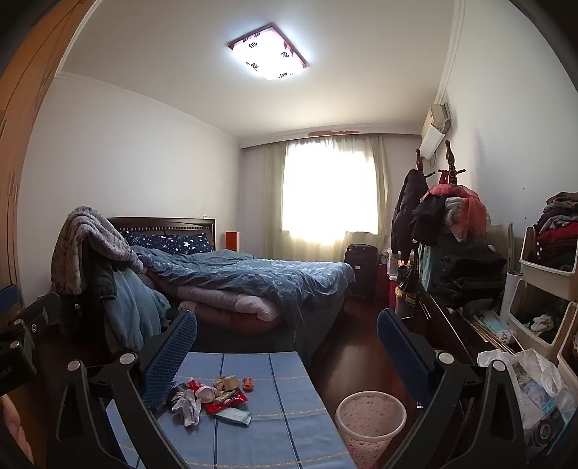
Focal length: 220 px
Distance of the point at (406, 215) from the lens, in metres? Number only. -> 1.539
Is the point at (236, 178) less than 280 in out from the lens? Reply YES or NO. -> YES
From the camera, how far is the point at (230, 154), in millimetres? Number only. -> 3616
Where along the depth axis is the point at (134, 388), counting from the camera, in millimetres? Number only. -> 49
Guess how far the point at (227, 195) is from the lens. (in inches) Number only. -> 143.8
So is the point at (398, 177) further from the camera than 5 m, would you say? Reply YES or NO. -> NO
